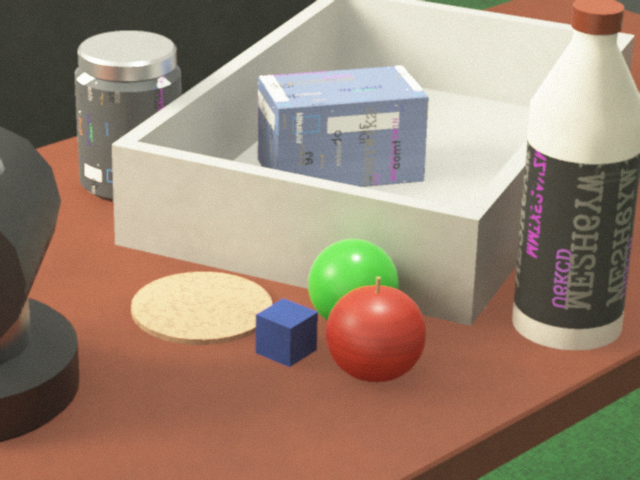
Depth check: is the bottle seen at column 580, row 190 in front of the jar seen at column 119, row 96 from the camera's point of view? Write 1 for yes and 0 for no. 1
Depth check: is the block seen at column 286, row 332 in front of the box seen at column 344, row 125 from the camera's point of view? Write 1 for yes and 0 for no. 1
Depth check: is the spot at pixel column 336, row 243 in front of the spot at pixel column 530, row 87 from the camera's point of view? Write 1 for yes and 0 for no. 1
Depth check: is the spot at pixel column 578, row 256 in front of the spot at pixel column 333, row 41 from the camera's point of view? Write 1 for yes and 0 for no. 1
how far away is the spot at pixel column 12, row 354 from the camera in this shot 97.2cm.
How far does the spot at pixel column 622, row 361 lie from the point of view of this shot? 105.8cm.
What distance is there between the spot at pixel column 336, row 243 and the spot at pixel column 530, row 87? 39.9cm.
